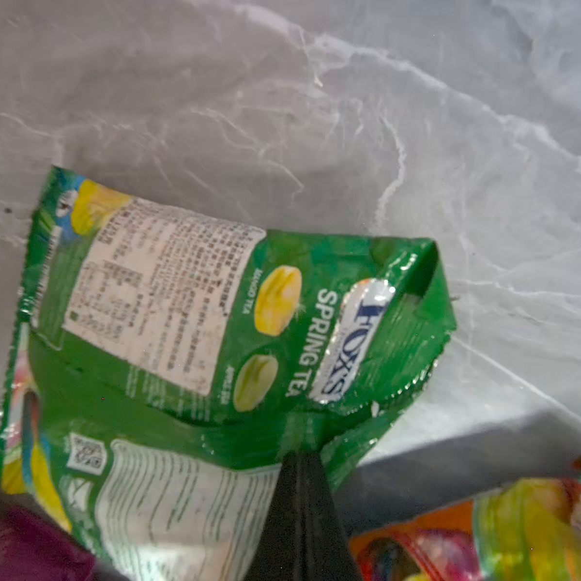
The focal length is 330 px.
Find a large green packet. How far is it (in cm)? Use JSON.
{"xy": [212, 345], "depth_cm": 9.7}
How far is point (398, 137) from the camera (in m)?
0.12
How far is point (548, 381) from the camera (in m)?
0.11
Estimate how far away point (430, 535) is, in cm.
10.3
